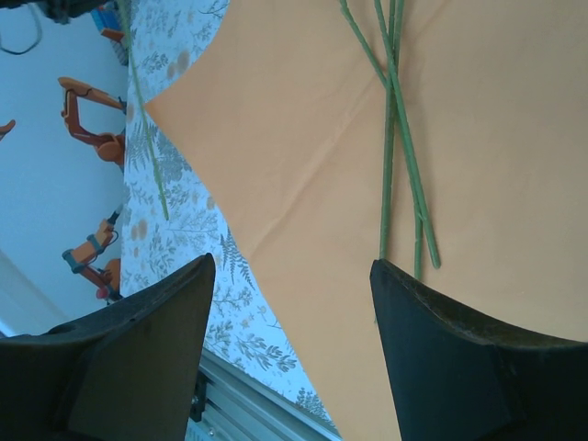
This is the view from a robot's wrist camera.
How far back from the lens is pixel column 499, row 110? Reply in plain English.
Along the camera's viewing axis, pixel column 499, row 110 is 25.3 cm out.
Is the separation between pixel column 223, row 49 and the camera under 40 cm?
No.
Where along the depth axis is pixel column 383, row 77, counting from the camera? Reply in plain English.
Pixel column 383, row 77 appears at a camera distance of 31.4 cm.
